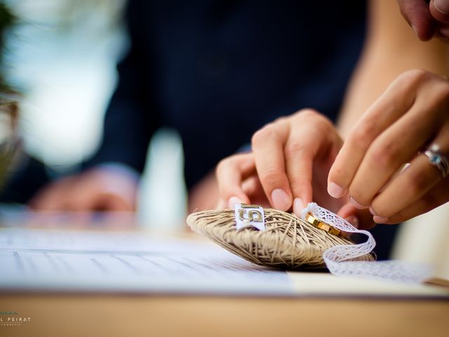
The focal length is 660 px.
What is the maximum extent of the gold wedding ring at (321, 225)? Answer: about 2.1 centimeters
gripper aperture needed for the small tag with number 5? Answer: about 1.8 centimeters
What length does the woven straw ring pillow have? Answer: about 10.0 centimeters
